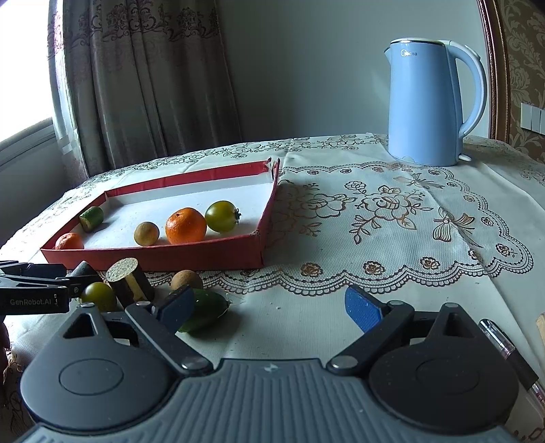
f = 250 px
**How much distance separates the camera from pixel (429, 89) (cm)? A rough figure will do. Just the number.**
32

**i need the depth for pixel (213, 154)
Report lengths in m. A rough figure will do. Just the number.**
0.58

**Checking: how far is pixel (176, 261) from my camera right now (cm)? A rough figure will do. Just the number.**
22

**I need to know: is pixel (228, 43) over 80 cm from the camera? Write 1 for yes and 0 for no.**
1

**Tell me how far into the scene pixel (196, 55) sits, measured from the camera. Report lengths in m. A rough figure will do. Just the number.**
1.02

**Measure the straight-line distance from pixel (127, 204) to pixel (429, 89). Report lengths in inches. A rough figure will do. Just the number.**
22

